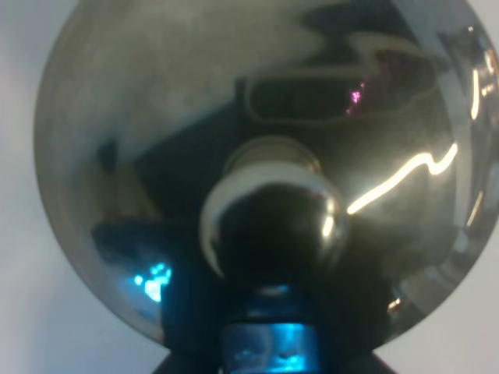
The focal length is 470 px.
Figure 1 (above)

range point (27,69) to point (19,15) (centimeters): 2.8
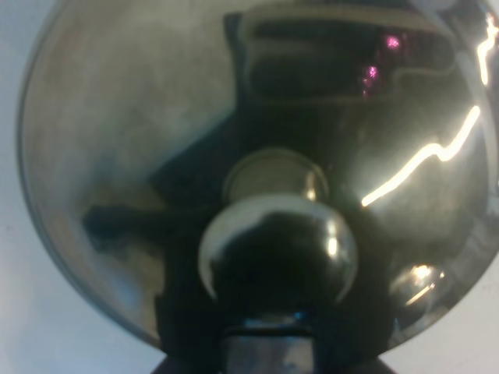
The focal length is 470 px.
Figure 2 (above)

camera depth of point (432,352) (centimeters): 21.7
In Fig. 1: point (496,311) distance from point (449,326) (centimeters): 2.8
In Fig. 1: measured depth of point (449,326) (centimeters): 28.8
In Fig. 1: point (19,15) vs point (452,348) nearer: point (19,15)
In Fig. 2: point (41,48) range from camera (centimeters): 17.3
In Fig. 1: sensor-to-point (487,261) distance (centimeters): 26.9
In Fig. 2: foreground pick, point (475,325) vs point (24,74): point (24,74)
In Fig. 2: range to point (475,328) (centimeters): 21.1
